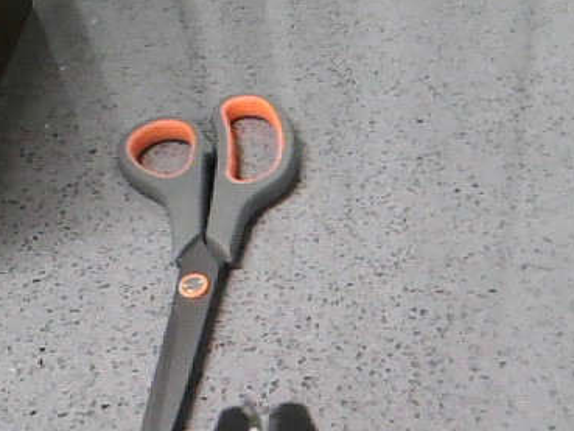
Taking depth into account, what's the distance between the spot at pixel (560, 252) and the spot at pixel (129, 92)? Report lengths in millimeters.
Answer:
Approximately 224 mm.
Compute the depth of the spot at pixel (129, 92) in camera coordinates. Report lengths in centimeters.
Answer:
Approximately 38.9 cm.
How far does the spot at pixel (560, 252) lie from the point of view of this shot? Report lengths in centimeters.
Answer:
Approximately 27.3 cm.
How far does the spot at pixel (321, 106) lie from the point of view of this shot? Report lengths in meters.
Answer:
Approximately 0.361 m.
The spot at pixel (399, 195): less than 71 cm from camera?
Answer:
Yes.
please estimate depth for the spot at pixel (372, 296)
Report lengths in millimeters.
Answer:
Approximately 267 mm.
